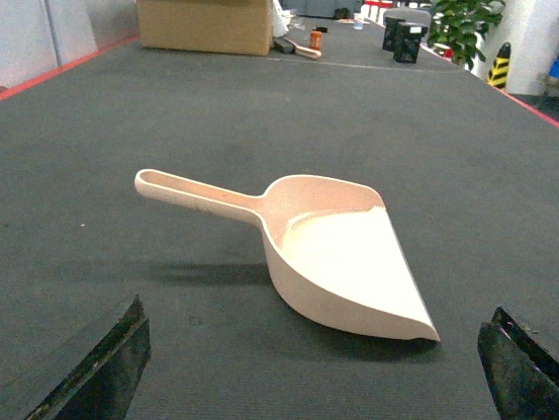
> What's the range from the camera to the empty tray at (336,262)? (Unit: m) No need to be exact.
0.44 m
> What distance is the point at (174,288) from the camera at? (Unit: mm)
410 mm
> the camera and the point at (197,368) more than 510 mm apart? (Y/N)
N
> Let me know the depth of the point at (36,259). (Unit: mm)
440 mm
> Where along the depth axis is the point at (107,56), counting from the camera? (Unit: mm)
1411 mm
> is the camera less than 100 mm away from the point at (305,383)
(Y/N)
N
